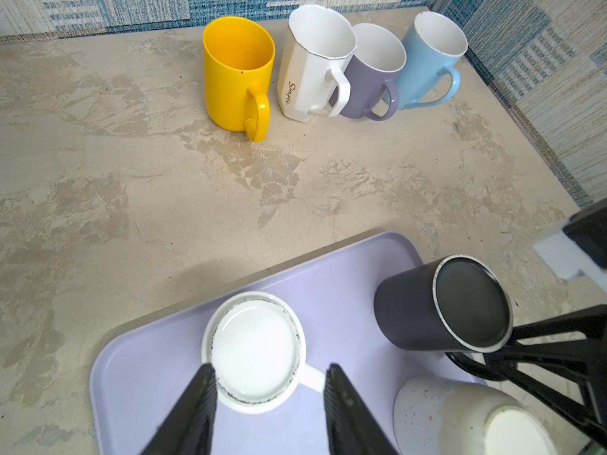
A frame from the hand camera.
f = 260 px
Query: Copying the photo's arrangement of the purple mug at (379,53) and the yellow mug at (239,46) onto a shelf, which side would the yellow mug at (239,46) occupy, left or right?
(A) right
(B) left
Result: (B) left
Query: Suppose someone exchanges the positions of the yellow mug at (239,46) and the purple mug at (379,53); where would the yellow mug at (239,46) sit relative to the purple mug at (379,53) in the photo, right or left?
(A) right
(B) left
Result: (A) right
Query: Relative to the white mug at (321,38), is a leftward gripper move in the camera view a move toward or away from it?
(A) away from
(B) toward
Result: (A) away from
